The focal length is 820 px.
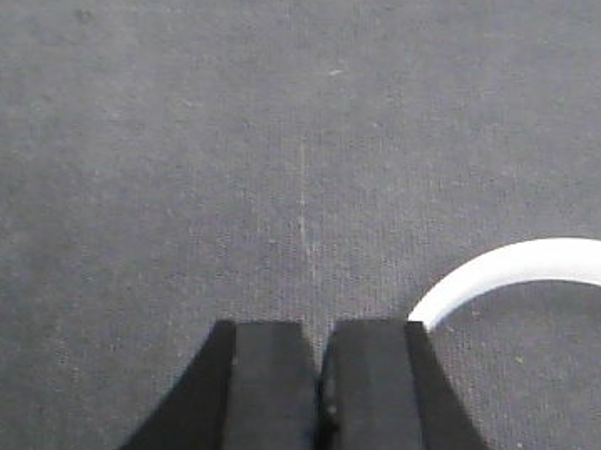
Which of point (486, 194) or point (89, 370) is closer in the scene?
point (89, 370)

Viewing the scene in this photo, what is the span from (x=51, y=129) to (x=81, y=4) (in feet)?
0.25

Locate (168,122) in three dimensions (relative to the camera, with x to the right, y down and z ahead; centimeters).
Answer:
(-6.2, -4.8, 38.5)

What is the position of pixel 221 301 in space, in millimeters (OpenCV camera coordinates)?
(-33, 32, 348)

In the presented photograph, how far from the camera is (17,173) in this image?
0.37m

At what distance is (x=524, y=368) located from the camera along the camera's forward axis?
1.114 feet

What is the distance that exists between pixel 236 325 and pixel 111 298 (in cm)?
25.1

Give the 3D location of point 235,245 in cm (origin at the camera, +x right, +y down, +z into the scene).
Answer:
(-2.8, 0.9, 36.0)

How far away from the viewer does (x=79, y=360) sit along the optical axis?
0.34 meters

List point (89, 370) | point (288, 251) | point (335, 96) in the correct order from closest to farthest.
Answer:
1. point (89, 370)
2. point (288, 251)
3. point (335, 96)

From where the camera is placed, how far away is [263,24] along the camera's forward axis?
415 mm

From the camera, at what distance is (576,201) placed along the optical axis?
0.37m

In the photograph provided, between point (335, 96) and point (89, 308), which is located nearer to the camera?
point (89, 308)

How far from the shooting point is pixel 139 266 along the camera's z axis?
0.35m

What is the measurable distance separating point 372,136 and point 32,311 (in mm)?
167

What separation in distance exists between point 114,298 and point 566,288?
0.19 metres

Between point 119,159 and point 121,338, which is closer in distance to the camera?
point 121,338

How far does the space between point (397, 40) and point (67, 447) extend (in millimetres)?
240

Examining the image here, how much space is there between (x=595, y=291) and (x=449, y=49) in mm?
138

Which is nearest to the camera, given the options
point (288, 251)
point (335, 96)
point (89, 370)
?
point (89, 370)

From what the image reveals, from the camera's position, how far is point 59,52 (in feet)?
1.32

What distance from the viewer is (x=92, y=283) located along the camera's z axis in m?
0.35

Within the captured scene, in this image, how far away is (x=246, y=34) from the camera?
41.1cm
